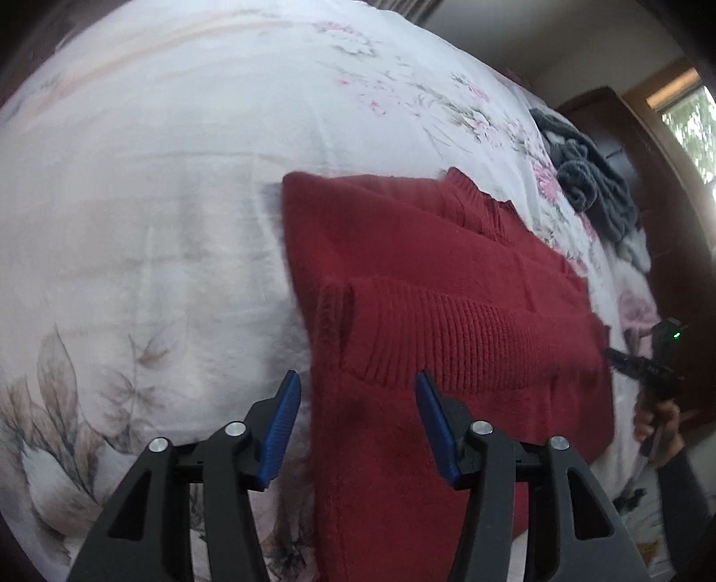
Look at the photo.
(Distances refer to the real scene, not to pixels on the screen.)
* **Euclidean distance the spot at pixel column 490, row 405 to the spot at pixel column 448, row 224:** 0.157 m.
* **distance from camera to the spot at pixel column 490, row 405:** 0.179 m.
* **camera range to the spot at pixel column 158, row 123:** 0.140 m.
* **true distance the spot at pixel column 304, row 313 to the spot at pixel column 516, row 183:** 0.437 m.
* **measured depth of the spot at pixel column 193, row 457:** 0.064 m.
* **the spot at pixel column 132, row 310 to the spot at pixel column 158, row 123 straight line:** 0.159 m.
